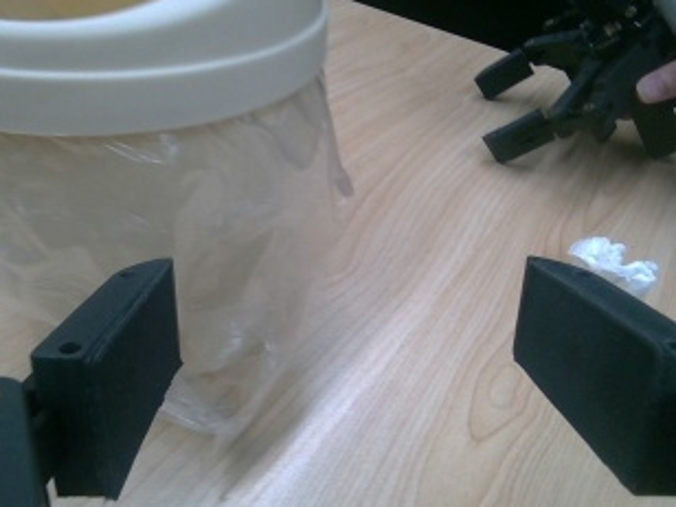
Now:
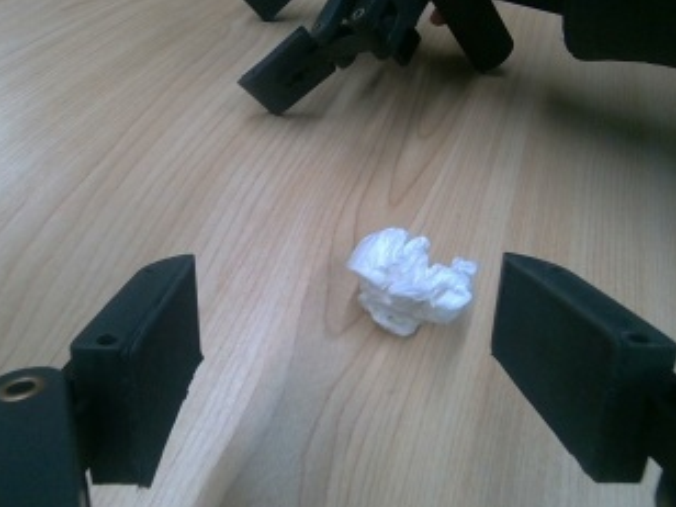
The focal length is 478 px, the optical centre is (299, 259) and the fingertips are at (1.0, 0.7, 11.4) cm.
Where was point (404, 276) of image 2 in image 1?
[610, 261]
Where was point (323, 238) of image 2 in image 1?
[539, 242]
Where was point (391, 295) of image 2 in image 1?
[600, 271]
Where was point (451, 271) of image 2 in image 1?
[641, 263]
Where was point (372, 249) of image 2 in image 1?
[587, 244]
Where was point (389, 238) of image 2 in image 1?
[599, 240]
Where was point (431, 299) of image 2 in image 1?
[628, 276]
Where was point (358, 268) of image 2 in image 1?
[578, 254]
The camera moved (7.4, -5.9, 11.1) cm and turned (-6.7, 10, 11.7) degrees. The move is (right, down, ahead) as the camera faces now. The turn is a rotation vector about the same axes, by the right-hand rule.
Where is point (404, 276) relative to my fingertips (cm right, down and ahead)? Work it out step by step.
Same point in image 1: (610, 261)
Lens distortion: small
Corrected for the turn = (610, 261) rotated by (6.7, -10, -11.7) degrees = (495, 157)
Parallax in y = 157 - 276 = -119 px
Pixels from centre = 157 - 259 = -102 px
Depth = (focal length * move down - pixels from centre * move ahead) / parallax = (478 * (-5.9) - (-102) * 11.1) / (-119) = (-2820.2 - (-1132.2)) / (-119) = -1688 / (-119) = 14.2 cm
Right of the camera = (x - centre x) * depth / focal length = (404 - 299) * 14.2 / 478 = 3.1 cm
Down from the camera = (y - centre y) * depth / focal length = (276 - 259) * 14.2 / 478 = 0.5 cm
From the fingertips = (right, down, depth) - fingertips = (3.1, 0.5, 14.2) - (1.0, 0.7, 11.4) = (2.1, -0.2, 2.8) cm
If I closed now, would that point be between the fingertips? no
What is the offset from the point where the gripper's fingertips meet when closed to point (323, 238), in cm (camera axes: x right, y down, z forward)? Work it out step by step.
Same point in image 1: (539, 242)
Lens distortion: small
Corrected for the turn = (539, 242) rotated by (6.7, -10, -11.7) degrees = (432, 151)
Parallax in x = 432 - 323 = 109 px
Pixels from centre = 432 - 299 = 133 px
Depth = (focal length * move right - pixels from centre * move ahead) / parallax = (478 * 7.4 - 133 * 11.1) / 109 = (3537.2 - 1476.3) / 109 = 2060.9 / 109 = 18.9 cm
Right of the camera = (x - centre x) * depth / focal length = (323 - 299) * 18.9 / 478 = 0.9 cm
Down from the camera = (y - centre y) * depth / focal length = (238 - 259) * 18.9 / 478 = -0.8 cm
From the fingertips = (right, down, depth) - fingertips = (0.9, -0.8, 18.9) - (1.0, 0.7, 11.4) = (-0.1, -1.5, 7.5) cm
If I closed now, would that point be between the fingertips? no
